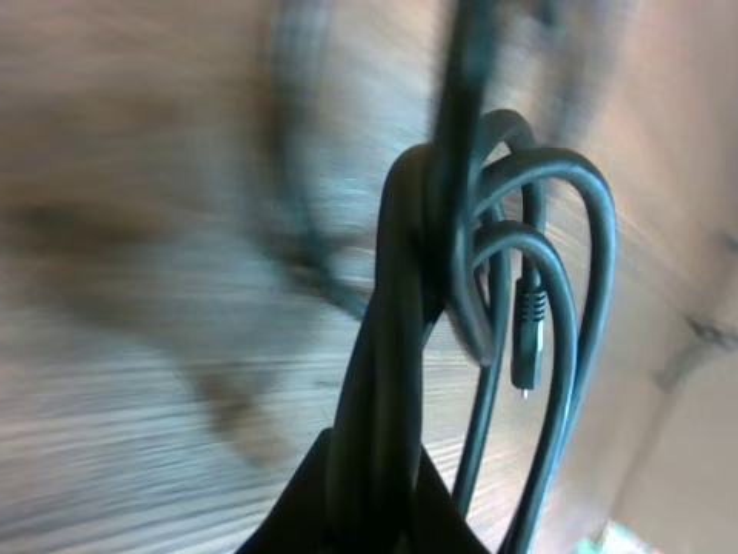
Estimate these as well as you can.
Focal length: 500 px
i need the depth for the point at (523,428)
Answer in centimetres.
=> 31.0
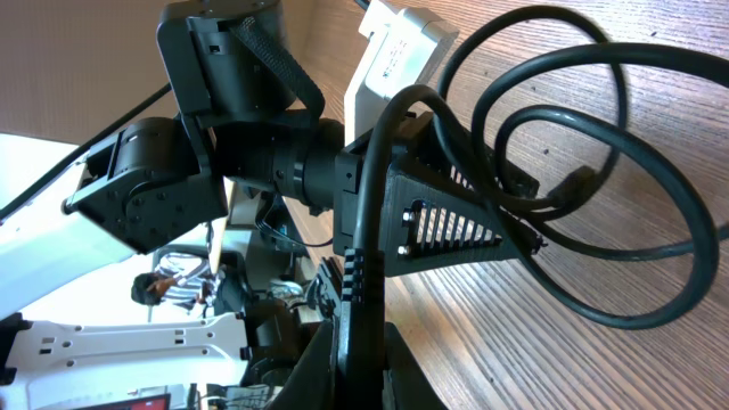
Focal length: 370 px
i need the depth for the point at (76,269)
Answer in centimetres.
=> 24.5
